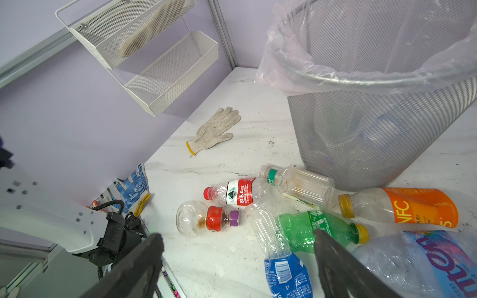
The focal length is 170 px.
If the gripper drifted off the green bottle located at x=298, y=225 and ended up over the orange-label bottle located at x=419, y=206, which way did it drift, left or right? Right.
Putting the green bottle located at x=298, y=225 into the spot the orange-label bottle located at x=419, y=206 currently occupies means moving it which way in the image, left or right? Right.
